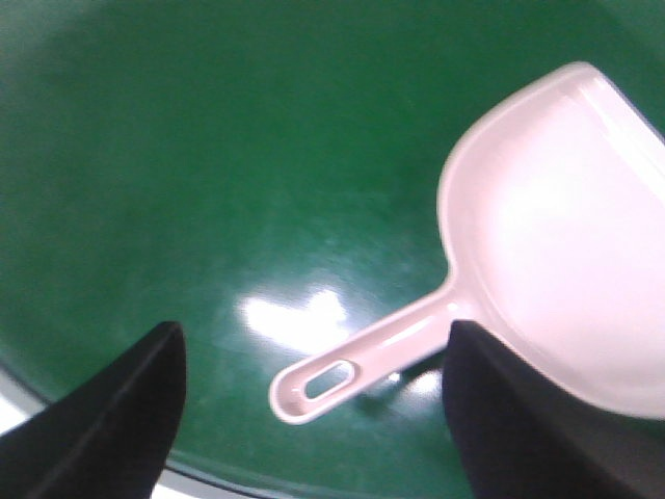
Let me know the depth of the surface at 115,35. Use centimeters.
Approximately 54.2 centimeters
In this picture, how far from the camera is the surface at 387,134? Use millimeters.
Approximately 413 millimeters
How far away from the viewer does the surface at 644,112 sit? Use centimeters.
Approximately 35.4 centimeters
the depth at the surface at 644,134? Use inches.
Approximately 13.7 inches
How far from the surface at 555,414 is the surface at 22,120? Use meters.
Approximately 0.600 meters
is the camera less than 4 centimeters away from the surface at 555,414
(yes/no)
No
